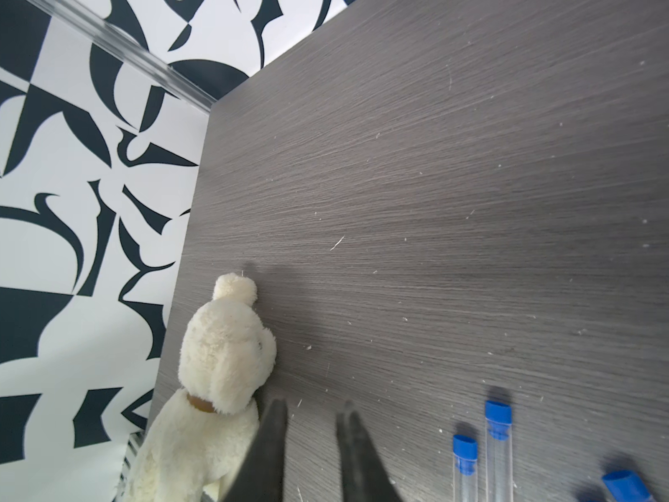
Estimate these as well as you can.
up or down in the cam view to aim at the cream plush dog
Down
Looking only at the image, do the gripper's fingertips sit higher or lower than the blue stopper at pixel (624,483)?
Higher
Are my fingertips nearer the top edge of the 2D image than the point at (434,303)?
No
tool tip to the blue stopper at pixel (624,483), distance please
0.182 metres
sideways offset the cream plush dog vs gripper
0.123 metres left
